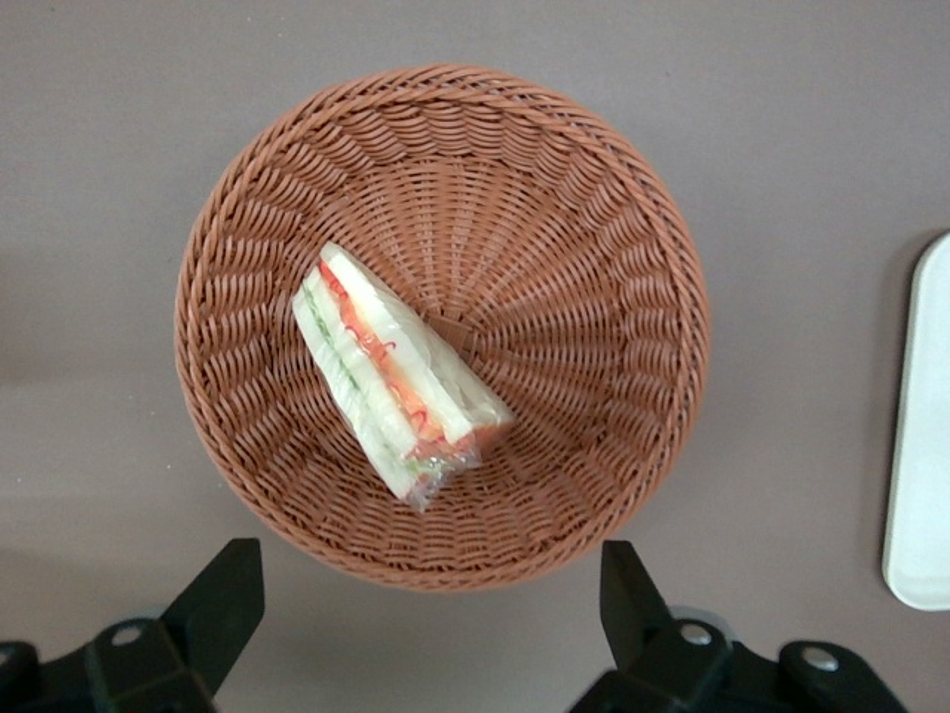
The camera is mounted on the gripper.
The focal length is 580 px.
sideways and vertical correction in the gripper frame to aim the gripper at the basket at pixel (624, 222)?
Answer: right 92 mm / up 103 mm
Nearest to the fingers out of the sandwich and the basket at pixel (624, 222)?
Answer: sandwich
